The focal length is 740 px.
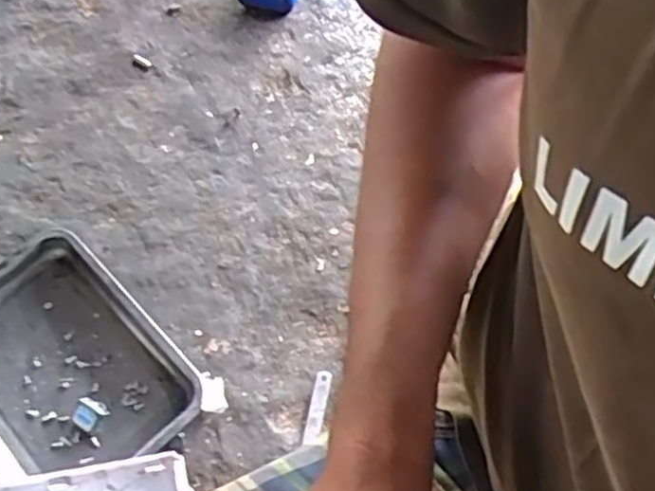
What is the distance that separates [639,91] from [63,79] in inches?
45.81

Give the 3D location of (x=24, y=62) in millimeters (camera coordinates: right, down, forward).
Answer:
(-509, -307, 1239)

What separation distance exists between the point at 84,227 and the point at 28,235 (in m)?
0.078

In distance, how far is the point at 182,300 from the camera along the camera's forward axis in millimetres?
1010

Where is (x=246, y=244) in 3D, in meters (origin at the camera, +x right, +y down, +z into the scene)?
(-0.116, -0.002, 1.055)

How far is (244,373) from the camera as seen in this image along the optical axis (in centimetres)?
95.9

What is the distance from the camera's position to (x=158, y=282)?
1025 mm

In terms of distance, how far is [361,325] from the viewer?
35.8 cm

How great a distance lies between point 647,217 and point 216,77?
3.552ft

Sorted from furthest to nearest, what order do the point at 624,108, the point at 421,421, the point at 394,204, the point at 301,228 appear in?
the point at 301,228 → the point at 394,204 → the point at 421,421 → the point at 624,108

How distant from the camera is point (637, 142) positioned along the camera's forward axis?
20.1 centimetres

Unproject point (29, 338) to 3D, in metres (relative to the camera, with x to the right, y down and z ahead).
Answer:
(-0.402, 0.126, 0.987)

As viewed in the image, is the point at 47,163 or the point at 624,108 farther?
the point at 47,163

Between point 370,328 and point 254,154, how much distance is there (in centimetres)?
82.0

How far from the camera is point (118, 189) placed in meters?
1.103

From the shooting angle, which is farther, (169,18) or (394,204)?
(169,18)

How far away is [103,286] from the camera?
1000 millimetres

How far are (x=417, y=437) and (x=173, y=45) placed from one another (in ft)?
3.478

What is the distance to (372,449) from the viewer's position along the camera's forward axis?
0.324 meters

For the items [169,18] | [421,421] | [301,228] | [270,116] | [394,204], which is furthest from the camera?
[169,18]

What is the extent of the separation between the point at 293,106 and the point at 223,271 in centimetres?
31.2

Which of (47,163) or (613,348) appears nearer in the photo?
(613,348)

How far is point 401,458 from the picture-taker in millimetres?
321
